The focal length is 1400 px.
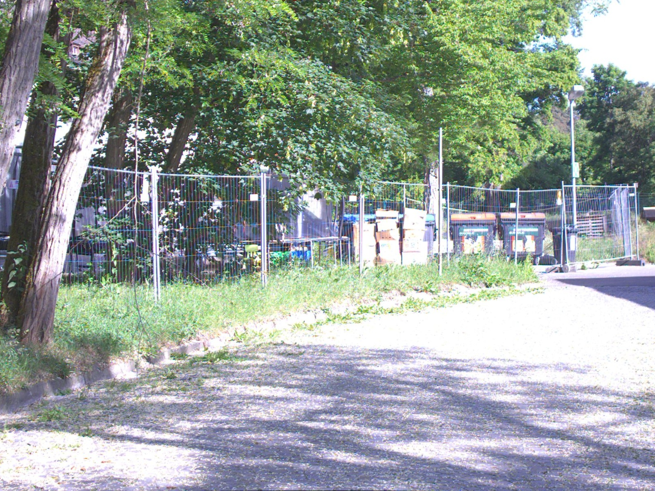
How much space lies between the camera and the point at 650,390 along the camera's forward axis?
11.7 m

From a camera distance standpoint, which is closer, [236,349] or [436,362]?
[436,362]

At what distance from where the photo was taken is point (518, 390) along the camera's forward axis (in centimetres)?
1160

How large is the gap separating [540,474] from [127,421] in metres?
3.37

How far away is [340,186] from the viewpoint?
2125cm

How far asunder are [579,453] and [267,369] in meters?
4.93

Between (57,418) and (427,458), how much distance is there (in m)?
3.05

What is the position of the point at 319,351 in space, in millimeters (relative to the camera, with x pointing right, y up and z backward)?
(-77, -1100, -14617)

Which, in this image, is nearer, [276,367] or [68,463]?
[68,463]

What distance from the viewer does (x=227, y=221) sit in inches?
902

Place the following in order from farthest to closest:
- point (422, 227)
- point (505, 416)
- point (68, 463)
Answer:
point (422, 227), point (505, 416), point (68, 463)

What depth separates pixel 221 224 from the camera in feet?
75.0

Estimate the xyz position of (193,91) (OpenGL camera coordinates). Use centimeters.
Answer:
(-217, 247, -2257)

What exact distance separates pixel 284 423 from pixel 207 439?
0.78 meters

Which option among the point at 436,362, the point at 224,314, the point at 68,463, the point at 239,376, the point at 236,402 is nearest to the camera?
the point at 68,463

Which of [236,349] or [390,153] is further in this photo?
[390,153]

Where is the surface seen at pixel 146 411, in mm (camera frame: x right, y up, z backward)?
(-1343, -1226, -10388)

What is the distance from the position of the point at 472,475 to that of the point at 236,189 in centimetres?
1417

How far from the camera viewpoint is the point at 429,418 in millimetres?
10040

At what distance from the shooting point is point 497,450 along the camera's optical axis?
8.67 meters

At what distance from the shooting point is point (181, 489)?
296 inches

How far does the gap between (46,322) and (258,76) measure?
9.14 meters

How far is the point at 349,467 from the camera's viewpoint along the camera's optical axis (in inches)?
320
